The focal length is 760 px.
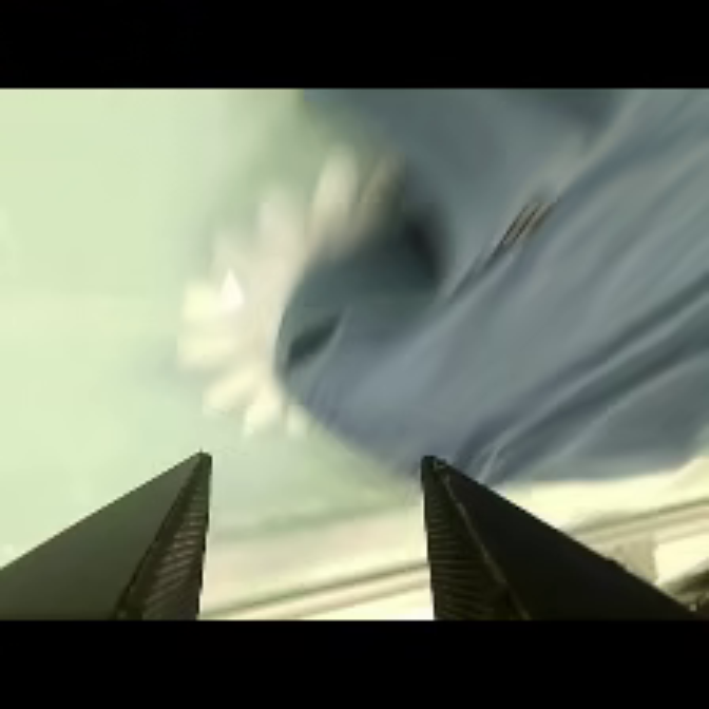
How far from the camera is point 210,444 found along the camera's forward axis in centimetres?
29.7

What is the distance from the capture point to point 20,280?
0.724ft

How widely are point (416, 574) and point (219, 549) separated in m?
0.143

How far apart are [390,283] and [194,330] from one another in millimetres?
75

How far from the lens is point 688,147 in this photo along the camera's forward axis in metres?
0.304

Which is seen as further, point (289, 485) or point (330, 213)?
point (289, 485)

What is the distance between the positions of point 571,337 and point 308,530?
0.153 metres

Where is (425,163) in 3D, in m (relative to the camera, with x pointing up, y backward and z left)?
(0.068, -0.254, -0.032)

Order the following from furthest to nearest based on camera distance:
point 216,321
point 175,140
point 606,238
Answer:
point 606,238
point 216,321
point 175,140

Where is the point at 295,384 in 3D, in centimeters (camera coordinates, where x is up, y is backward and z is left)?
(-0.7, -29.4, 1.3)

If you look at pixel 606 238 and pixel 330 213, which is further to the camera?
pixel 606 238

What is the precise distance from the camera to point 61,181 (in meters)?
0.208

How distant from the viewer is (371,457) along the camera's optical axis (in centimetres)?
34.7

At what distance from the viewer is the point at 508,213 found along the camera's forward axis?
285mm

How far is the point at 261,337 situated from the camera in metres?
0.272

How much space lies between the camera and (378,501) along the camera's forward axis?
1.227ft

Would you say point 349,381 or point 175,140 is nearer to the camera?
point 175,140

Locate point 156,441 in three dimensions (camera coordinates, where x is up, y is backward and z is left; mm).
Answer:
(-28, -284, 65)

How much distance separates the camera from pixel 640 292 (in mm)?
353

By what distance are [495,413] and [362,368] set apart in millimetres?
92

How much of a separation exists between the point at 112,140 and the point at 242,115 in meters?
0.037

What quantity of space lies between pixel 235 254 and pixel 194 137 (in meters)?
0.043

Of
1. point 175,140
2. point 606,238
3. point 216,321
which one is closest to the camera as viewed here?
point 175,140
